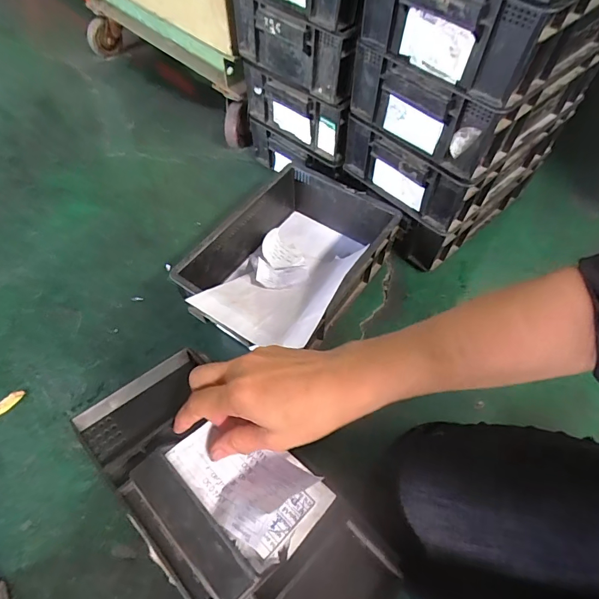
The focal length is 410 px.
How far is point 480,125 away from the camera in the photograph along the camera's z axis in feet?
1.822

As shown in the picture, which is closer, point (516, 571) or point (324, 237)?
point (516, 571)

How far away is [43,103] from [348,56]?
98.0 cm

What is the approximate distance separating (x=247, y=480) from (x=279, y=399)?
7.8 cm

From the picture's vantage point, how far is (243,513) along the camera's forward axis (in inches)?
10.16

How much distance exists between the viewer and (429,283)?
30.85 inches

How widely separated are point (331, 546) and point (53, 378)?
1.994 feet

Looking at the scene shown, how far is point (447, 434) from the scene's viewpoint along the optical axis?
0.339 metres

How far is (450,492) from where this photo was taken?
28.6cm

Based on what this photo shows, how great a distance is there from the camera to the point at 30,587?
0.525 metres

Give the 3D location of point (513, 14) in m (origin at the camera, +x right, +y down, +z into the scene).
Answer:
(0.232, -0.310, 0.456)

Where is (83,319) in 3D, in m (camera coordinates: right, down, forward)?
(-0.406, 0.037, 0.758)

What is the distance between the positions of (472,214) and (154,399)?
62.3 centimetres

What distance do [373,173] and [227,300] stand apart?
35.1 cm

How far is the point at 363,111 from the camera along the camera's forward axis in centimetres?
68.0

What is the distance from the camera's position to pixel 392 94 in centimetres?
60.6

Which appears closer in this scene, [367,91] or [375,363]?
[375,363]

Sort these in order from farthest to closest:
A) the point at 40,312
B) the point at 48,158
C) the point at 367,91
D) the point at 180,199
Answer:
the point at 48,158 > the point at 180,199 > the point at 40,312 > the point at 367,91

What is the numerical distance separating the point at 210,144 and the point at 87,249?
0.397 meters

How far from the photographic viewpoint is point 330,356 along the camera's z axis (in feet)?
0.912

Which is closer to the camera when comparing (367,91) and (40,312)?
(367,91)

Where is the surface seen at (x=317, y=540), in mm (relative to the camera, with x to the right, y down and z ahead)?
(12, 161, 276)

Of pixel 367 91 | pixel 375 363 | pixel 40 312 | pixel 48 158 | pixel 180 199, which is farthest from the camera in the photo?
pixel 48 158
